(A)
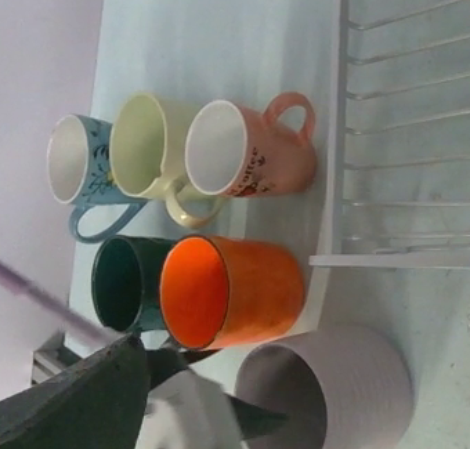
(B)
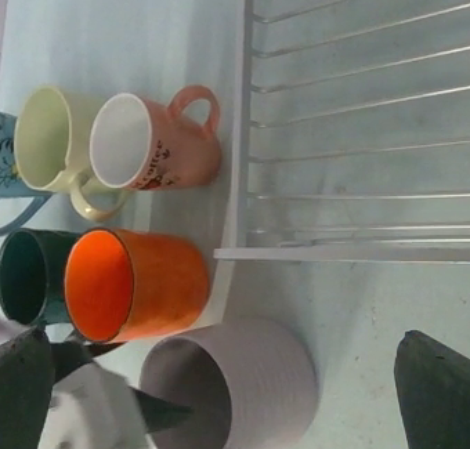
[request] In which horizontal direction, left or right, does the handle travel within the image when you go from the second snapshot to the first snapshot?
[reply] Right.
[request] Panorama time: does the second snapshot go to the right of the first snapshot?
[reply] Yes.
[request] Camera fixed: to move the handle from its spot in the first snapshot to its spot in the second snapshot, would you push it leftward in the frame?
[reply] Yes.
